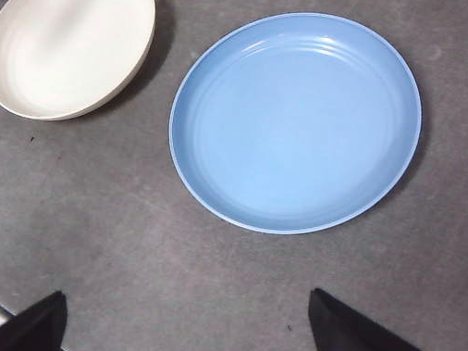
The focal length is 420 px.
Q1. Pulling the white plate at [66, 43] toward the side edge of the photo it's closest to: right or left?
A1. left

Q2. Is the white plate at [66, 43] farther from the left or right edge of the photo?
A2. right

